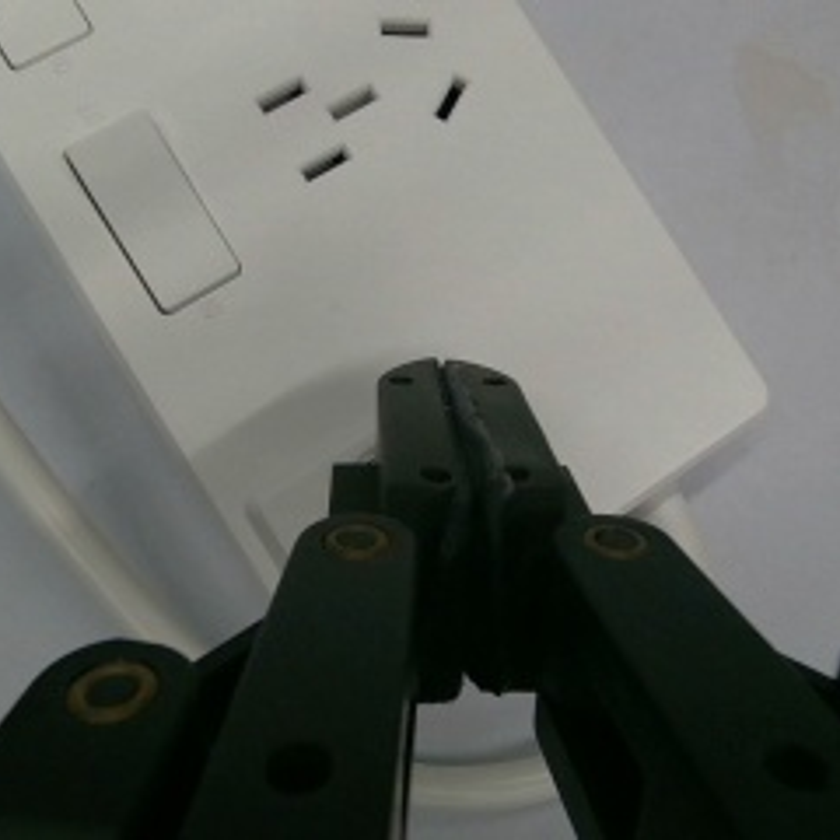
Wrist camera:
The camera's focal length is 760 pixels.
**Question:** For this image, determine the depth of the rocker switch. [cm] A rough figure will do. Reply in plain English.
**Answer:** I'd estimate 11 cm.

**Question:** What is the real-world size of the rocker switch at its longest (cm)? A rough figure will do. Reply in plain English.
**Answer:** Somewhere around 3 cm.

